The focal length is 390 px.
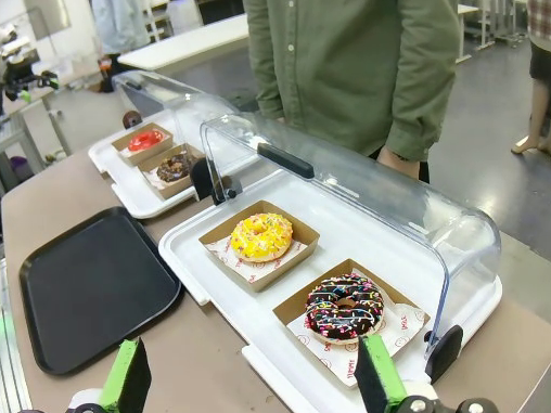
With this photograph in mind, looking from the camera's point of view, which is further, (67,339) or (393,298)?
(67,339)

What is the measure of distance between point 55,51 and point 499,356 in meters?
5.442

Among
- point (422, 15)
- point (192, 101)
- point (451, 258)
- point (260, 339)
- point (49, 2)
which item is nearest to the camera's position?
point (451, 258)

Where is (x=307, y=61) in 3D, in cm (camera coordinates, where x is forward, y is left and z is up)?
(66.8, -5.7, 25.9)

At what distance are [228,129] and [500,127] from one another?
7.817ft

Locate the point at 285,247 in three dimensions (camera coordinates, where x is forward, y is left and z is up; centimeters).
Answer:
(55.6, -1.5, -5.8)

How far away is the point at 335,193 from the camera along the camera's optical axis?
38.9cm

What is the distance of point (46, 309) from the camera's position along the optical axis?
1.875ft

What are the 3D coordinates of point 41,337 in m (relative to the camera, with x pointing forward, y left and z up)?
(0.524, 0.373, -0.205)

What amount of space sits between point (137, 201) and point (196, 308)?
13.19 inches

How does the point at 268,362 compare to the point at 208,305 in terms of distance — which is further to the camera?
the point at 208,305

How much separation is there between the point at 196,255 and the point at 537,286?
1.362 meters

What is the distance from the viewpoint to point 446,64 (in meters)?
0.542

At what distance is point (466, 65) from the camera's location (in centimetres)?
323.3

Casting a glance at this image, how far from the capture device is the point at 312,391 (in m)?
0.387

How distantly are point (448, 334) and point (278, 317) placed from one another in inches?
8.09

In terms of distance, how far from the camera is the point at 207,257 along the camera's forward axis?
595mm

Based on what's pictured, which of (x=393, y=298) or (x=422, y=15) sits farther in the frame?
(x=422, y=15)

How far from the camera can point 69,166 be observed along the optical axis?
99.9cm

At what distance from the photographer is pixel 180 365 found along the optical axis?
0.457m

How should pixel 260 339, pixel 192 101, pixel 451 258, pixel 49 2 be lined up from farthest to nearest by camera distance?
1. pixel 49 2
2. pixel 192 101
3. pixel 260 339
4. pixel 451 258

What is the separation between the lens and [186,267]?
0.578m

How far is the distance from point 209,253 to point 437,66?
0.457 meters
